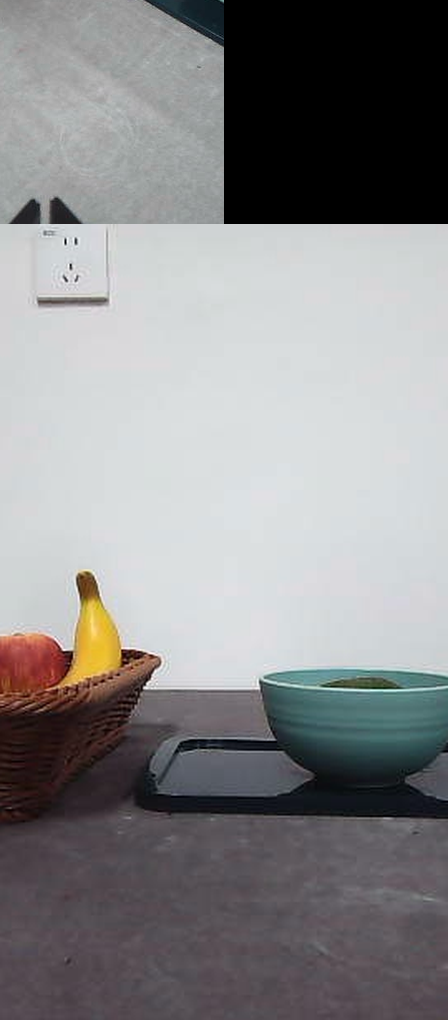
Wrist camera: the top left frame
<question>Along the viewing direction, how far away is the surface at x=151, y=25, in cm? Just the number.</question>
<answer>40</answer>
<question>Is the gap between the camera and the surface at x=20, y=98 smaller than 80 cm?</question>
<answer>yes</answer>
<question>Checking: how far is the surface at x=110, y=77 from my camera right now, in cm? Just the number.</question>
<answer>39</answer>
<question>What depth would a depth sensor at the camera report for the surface at x=129, y=164, in cm? Just the number.</question>
<answer>36</answer>
<question>Range to the surface at x=89, y=122, in cm? Just the number.</question>
<answer>37</answer>
